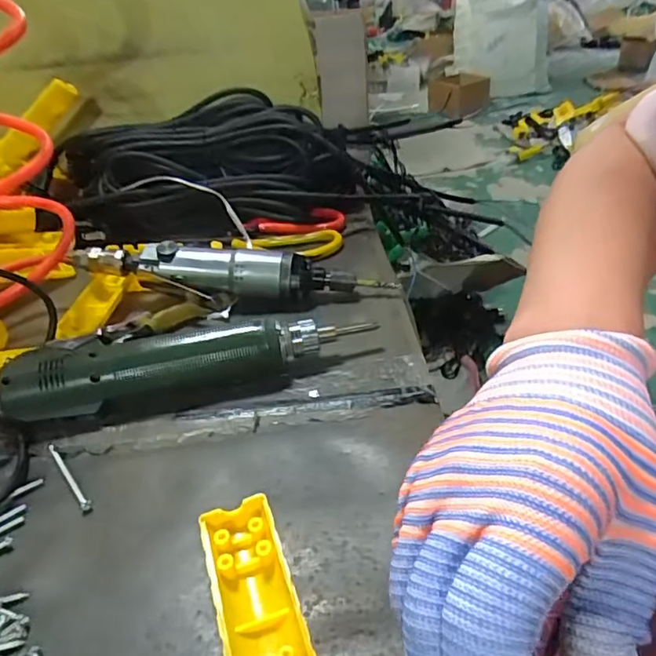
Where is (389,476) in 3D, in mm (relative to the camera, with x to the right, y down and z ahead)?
(35, 83, 315)

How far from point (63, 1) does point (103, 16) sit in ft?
0.132

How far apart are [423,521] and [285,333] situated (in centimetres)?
23.1

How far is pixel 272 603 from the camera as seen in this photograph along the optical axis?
24.0 cm

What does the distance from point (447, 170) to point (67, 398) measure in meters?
2.643

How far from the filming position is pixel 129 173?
1.906ft

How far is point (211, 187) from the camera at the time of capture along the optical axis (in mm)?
569

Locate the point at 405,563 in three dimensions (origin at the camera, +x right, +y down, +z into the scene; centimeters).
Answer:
(2.4, 7.3, 17.6)

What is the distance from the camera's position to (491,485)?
0.158 meters

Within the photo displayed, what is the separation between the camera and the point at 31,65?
0.621m

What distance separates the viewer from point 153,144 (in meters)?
0.586

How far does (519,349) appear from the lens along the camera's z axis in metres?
0.214

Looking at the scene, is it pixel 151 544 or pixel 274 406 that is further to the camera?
pixel 274 406

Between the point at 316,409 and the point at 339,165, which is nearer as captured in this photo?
the point at 316,409

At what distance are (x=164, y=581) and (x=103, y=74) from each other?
0.577 metres

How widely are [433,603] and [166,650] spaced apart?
5.92 inches

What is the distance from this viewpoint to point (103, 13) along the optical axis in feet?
1.967

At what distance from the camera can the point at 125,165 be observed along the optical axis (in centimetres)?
57.6

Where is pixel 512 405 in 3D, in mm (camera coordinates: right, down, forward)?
(61, 25, 185)

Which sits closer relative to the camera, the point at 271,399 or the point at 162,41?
the point at 271,399

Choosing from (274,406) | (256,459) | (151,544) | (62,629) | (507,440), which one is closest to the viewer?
(507,440)

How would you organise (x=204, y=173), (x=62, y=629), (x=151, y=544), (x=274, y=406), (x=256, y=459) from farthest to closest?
1. (x=204, y=173)
2. (x=274, y=406)
3. (x=256, y=459)
4. (x=151, y=544)
5. (x=62, y=629)

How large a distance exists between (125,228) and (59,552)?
1.281ft
